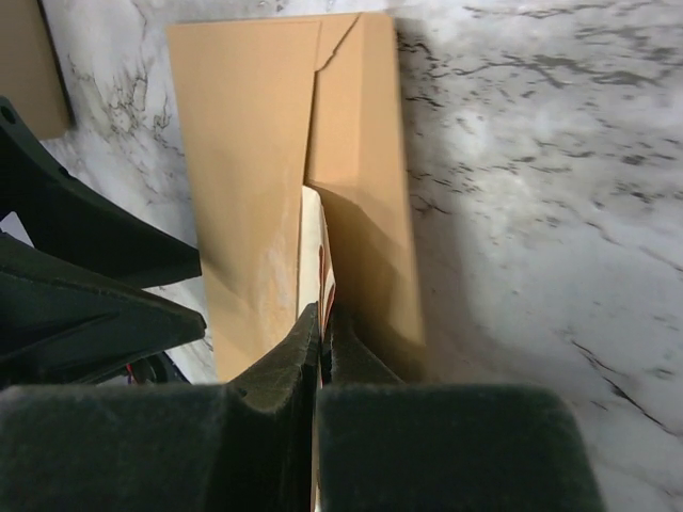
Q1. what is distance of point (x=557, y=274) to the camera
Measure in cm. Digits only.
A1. 9.2

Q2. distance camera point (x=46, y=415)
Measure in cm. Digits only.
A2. 3.3

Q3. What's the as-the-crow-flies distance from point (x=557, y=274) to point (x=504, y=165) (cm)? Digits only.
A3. 2.7

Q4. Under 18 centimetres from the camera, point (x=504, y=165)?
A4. yes

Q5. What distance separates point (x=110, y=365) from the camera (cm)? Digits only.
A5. 17.4

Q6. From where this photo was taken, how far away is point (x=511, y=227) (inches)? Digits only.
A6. 3.8

